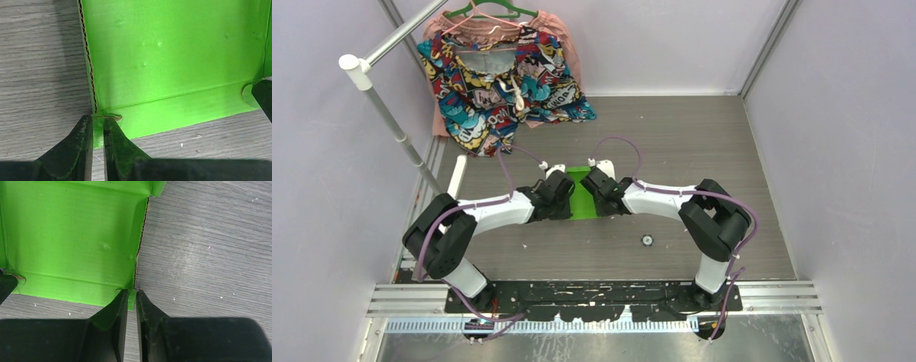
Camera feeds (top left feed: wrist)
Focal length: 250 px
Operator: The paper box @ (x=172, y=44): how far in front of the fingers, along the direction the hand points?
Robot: 3.0 centimetres
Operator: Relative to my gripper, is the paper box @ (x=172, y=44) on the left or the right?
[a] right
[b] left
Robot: [a]
